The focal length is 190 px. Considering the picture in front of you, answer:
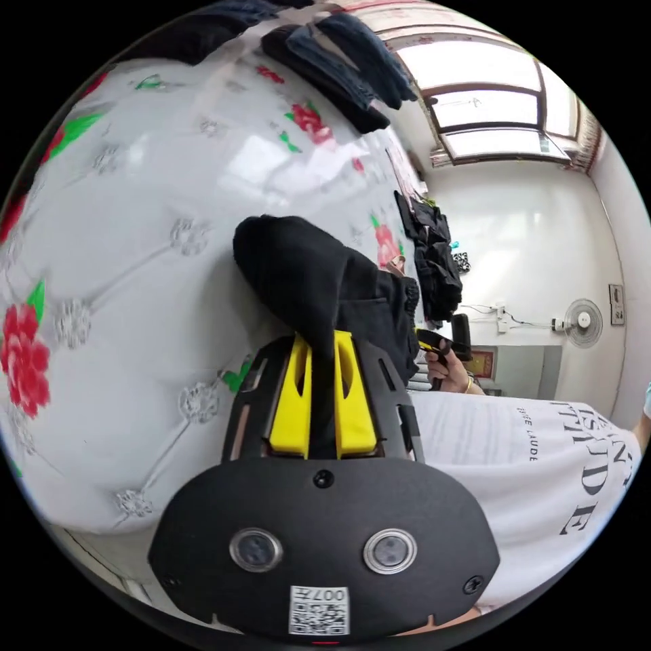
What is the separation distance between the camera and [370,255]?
0.34m

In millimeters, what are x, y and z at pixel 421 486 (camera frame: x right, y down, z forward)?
(28, 47, 42)

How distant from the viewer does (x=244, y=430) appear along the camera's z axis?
0.207 feet

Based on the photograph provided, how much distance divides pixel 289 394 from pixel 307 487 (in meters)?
0.04

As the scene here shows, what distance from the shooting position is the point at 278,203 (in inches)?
6.33

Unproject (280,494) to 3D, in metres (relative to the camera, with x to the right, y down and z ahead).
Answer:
(-0.013, 0.046, 0.041)

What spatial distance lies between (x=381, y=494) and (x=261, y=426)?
0.158 ft

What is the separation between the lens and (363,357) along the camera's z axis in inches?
3.87

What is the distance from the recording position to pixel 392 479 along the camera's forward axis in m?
0.04

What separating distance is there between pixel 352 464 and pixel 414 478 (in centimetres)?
2.0

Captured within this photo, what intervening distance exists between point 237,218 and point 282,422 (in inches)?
5.81

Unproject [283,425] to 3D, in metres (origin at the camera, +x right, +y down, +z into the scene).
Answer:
(-0.017, 0.035, 0.066)

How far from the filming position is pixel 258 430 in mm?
63

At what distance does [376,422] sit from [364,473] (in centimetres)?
2.4

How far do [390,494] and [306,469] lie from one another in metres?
0.03

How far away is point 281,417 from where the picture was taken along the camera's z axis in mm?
69

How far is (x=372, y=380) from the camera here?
0.281 ft

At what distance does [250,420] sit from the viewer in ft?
0.22
